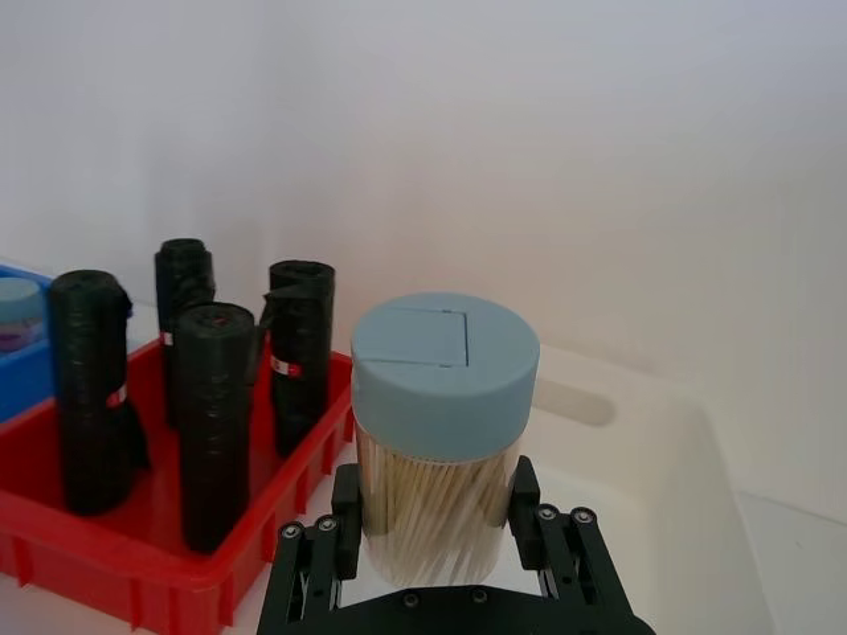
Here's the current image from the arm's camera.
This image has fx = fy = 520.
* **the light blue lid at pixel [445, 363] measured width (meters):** 0.041
